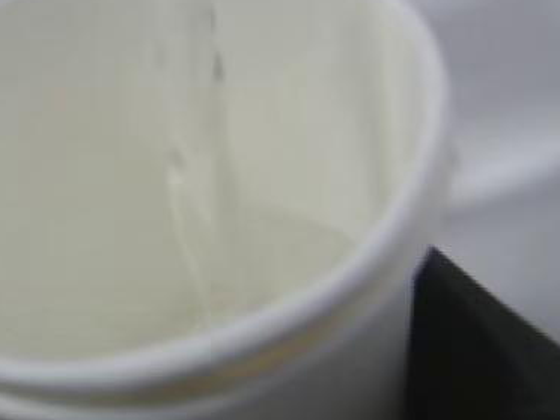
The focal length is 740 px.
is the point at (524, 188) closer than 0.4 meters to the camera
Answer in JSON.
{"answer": true}

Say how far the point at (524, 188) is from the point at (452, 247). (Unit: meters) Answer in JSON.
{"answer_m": 0.035}

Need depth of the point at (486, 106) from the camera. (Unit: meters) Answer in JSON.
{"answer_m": 0.284}

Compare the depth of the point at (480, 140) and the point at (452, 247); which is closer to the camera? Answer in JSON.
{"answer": "point at (452, 247)"}

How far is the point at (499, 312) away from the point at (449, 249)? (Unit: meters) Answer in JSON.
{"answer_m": 0.145}

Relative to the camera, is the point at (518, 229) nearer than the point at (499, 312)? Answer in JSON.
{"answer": false}

